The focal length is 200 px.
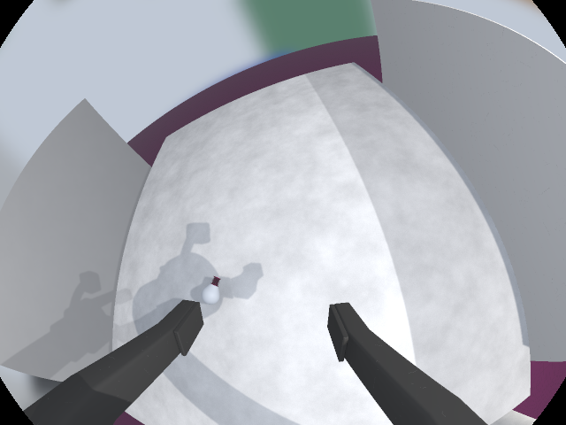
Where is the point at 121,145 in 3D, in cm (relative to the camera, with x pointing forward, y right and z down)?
(61.9, -66.1, -27.3)

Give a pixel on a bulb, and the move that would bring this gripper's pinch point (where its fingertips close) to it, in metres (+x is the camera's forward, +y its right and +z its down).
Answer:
(211, 292), offset (0.149, -0.084, 0.052)

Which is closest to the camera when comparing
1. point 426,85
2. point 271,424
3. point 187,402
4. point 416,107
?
point 271,424

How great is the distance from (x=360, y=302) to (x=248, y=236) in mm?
180

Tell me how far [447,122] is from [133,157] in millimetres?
1072

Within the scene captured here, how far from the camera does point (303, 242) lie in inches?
10.35

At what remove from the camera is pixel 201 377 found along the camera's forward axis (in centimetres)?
20.2

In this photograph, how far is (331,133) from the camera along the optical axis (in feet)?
1.156

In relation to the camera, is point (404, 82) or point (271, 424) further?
point (404, 82)

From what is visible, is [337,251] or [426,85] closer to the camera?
[337,251]

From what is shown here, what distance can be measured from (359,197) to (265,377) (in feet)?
0.867

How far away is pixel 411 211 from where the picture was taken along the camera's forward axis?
0.230 meters

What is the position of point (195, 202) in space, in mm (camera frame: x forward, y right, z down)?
(382, -174, -20)

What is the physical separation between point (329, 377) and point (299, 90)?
23.62 inches

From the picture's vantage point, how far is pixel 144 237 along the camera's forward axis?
39.3cm

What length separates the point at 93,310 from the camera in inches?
14.38

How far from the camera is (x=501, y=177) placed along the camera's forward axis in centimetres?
20.5

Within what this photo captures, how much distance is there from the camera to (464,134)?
28.0 centimetres
